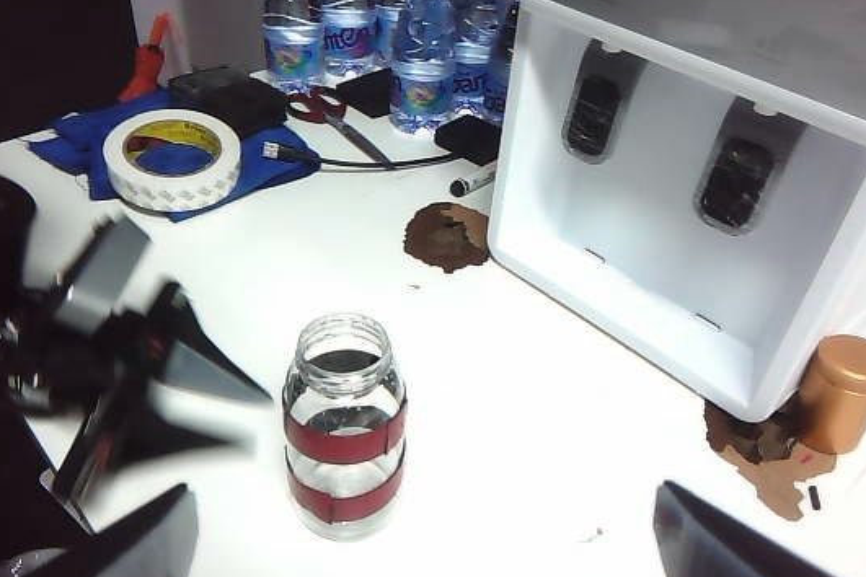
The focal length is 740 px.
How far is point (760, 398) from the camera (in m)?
0.488
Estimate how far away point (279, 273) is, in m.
0.607
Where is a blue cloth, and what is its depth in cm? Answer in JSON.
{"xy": [72, 152], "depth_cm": 70.5}
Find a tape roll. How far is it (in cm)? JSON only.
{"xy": [149, 189], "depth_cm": 62.3}
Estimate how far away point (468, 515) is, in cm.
44.5
